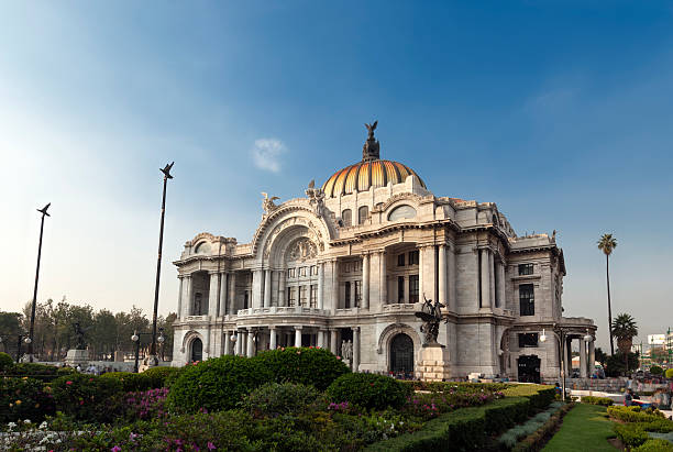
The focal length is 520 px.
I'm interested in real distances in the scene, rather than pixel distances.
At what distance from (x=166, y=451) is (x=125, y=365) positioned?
60086 mm

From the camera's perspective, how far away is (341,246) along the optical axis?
5344cm

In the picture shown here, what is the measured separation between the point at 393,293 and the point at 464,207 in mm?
11078

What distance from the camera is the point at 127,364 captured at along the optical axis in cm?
6322

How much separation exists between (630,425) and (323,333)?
36435 millimetres

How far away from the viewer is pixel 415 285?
50.5 m

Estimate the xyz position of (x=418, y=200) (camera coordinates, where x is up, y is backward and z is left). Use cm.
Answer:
(235, -4800, -761)

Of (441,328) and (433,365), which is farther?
(441,328)

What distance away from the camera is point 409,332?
45.0 m

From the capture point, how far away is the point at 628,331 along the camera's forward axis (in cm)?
7012

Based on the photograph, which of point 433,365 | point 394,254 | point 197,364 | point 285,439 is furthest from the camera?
point 394,254

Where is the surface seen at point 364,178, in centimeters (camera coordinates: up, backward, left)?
(591, -6450, -350)

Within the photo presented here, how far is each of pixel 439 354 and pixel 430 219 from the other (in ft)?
52.8

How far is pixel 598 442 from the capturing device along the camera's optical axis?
16.8m

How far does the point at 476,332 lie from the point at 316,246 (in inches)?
783

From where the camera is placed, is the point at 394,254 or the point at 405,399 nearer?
the point at 405,399

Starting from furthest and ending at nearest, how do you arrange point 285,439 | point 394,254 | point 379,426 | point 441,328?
point 394,254
point 441,328
point 379,426
point 285,439

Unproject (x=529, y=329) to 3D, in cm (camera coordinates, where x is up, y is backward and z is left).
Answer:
(-1025, -5119, -1913)

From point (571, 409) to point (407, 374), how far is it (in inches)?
721

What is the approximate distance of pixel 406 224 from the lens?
4706 centimetres

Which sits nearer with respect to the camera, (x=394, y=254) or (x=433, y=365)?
(x=433, y=365)

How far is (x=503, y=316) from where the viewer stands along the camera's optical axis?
4744 cm

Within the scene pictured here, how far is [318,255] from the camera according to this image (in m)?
55.2
